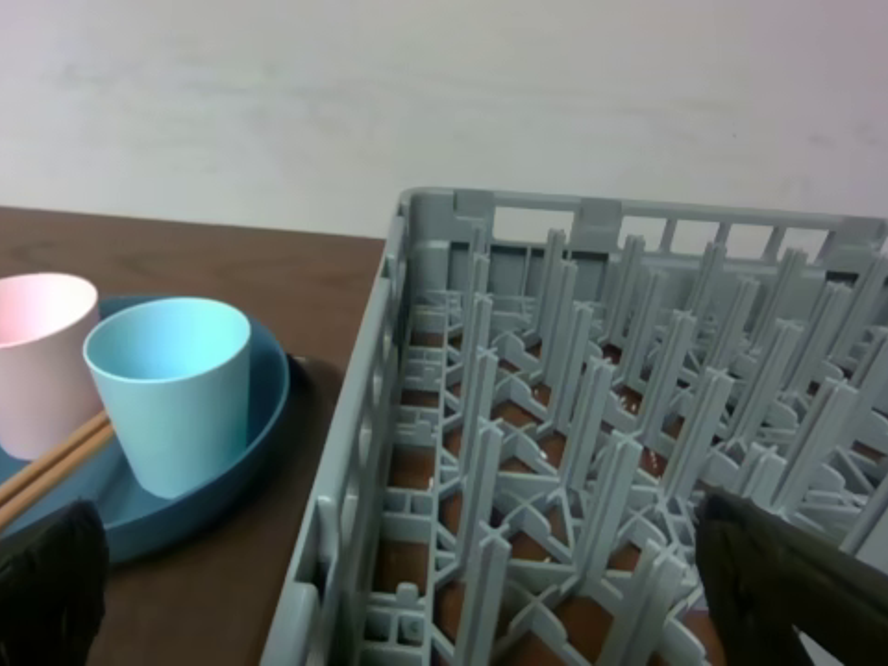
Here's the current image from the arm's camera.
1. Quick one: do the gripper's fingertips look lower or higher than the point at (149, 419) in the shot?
lower
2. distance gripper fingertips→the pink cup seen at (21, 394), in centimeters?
26.7 cm
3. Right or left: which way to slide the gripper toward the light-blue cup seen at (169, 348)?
left
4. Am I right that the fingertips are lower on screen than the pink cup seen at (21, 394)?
yes
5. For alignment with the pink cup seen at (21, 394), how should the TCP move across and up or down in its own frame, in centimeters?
18.1 cm left and 7.9 cm down
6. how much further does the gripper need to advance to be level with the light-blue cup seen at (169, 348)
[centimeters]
20.9 cm
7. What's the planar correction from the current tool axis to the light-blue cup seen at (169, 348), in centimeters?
11.6 cm left and 6.8 cm down
